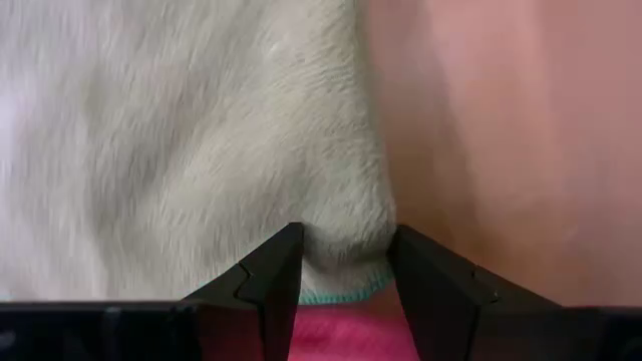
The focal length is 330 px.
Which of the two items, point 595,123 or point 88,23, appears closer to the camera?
point 595,123

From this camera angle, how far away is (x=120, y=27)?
0.398 feet

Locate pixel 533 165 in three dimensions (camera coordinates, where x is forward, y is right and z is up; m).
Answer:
(0.099, 0.064, 0.005)

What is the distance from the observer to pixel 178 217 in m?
0.120

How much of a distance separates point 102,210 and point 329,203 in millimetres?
93

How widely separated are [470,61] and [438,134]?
0.025 m

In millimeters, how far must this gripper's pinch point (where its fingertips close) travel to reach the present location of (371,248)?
10

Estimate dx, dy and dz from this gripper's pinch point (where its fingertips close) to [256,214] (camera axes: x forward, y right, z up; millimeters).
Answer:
(2, -33, 9)

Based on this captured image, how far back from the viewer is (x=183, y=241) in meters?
0.120

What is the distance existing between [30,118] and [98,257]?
6.4cm

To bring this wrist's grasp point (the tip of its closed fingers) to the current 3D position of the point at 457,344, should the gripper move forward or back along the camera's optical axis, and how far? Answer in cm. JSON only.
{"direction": "back", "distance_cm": 4.5}

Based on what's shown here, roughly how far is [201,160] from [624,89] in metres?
0.135

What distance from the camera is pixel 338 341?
107 mm

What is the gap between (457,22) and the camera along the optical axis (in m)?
0.101

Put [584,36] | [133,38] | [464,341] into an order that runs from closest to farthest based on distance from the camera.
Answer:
1. [464,341]
2. [584,36]
3. [133,38]

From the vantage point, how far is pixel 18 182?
136 mm

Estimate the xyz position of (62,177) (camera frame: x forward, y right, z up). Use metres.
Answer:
(0.131, -0.106, 0.002)

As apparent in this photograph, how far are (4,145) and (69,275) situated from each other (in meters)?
0.061

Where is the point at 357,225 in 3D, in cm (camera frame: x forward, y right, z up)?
(10.0, 1.1, -1.3)

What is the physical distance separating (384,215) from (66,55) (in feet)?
0.453

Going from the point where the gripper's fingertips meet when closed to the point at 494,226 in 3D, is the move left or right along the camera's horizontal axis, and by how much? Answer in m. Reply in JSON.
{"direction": "right", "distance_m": 0.044}

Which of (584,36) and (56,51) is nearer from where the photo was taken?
(584,36)

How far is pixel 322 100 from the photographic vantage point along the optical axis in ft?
0.345

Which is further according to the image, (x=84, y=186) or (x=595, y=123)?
(x=84, y=186)

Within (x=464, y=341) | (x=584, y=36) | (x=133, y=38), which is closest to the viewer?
(x=464, y=341)

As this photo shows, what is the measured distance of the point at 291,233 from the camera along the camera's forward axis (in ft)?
0.311

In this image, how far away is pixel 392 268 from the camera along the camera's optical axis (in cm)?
10.1
